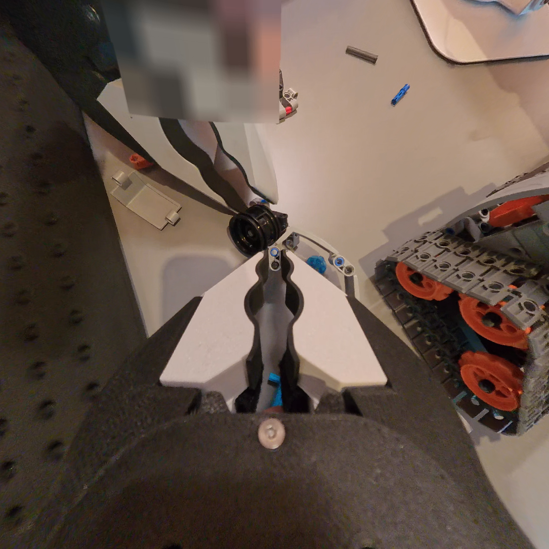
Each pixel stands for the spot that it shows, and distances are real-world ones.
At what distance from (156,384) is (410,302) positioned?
0.568ft

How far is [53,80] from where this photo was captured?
0.168m

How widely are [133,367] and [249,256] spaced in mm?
111

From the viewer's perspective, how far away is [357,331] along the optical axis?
3.11 inches

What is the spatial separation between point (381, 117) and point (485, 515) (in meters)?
0.261

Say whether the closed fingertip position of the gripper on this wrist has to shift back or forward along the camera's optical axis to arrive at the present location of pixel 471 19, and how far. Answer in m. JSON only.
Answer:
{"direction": "forward", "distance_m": 0.093}

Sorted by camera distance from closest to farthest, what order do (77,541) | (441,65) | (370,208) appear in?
(77,541), (370,208), (441,65)

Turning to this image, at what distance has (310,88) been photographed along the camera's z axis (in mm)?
211

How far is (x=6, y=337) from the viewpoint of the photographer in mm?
129

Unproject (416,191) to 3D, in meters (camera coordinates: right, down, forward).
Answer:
(0.123, -0.072, 0.200)

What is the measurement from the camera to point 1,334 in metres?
0.129

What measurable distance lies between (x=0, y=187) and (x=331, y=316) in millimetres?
214

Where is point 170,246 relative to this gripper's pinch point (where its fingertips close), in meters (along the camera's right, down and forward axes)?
(-0.077, -0.006, 0.016)

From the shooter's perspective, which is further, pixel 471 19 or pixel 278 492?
pixel 471 19

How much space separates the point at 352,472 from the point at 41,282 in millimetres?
182

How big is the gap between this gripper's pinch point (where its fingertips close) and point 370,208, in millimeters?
98

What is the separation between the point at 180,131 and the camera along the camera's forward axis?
0.138 metres

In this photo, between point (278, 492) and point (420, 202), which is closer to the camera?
point (278, 492)

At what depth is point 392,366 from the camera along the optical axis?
68mm

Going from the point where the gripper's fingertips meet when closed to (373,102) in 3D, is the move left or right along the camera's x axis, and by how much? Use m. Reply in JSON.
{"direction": "right", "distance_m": 0.092}

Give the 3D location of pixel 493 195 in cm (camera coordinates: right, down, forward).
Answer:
(11.4, -4.1, 11.9)

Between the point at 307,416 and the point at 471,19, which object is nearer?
the point at 307,416

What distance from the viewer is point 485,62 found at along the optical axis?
0.240 m

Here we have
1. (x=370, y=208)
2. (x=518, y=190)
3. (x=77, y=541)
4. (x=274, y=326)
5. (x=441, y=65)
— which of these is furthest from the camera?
(x=441, y=65)

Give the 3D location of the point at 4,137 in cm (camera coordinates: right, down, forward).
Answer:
(-17.7, -9.0, 15.1)

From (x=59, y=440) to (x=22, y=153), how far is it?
17.7cm

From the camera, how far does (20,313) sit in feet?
0.433
